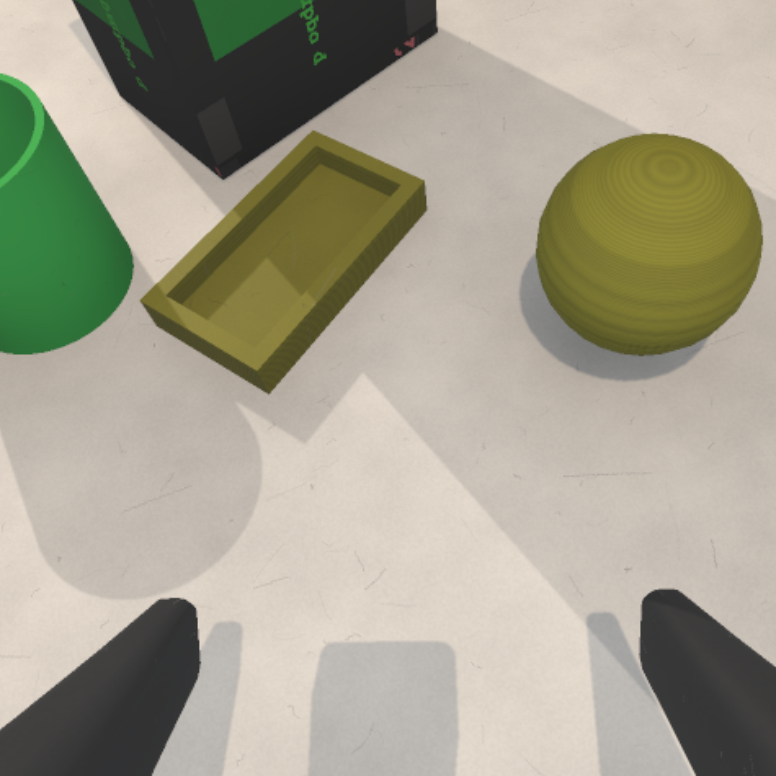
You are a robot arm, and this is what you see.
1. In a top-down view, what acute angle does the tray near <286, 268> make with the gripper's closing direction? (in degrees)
55
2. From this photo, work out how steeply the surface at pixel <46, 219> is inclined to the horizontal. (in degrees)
90
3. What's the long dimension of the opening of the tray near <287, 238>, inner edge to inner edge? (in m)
0.071
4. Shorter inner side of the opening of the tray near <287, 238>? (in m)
0.034
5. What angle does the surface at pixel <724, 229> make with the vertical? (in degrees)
52
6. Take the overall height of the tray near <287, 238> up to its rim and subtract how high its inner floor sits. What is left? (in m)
0.008
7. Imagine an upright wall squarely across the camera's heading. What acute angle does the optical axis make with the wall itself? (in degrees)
30
